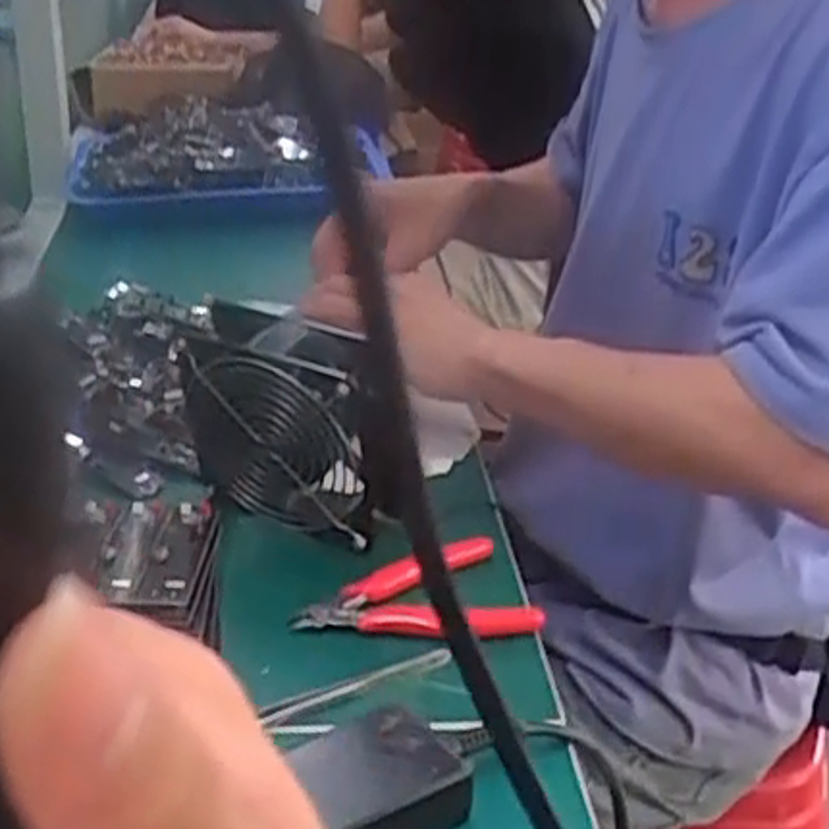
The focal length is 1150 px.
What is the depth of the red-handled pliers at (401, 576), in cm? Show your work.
Opposite edges: (293, 619), (543, 619)
True size across the line of sight ≈ 13.0 cm
Size in pixels = 543 - 293 = 250 px
Depth = focal length × true size / size in pixels = 1150 × 13.0 / 250 = 59.8 cm
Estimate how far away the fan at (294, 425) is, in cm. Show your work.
Opposite edges: (290, 310), (290, 527)
True size across the line of sight ≈ 12.2 cm
Size in pixels = 527 - 310 = 217 px
Depth = focal length × true size / size in pixels = 1150 × 12.2 / 217 = 64.7 cm
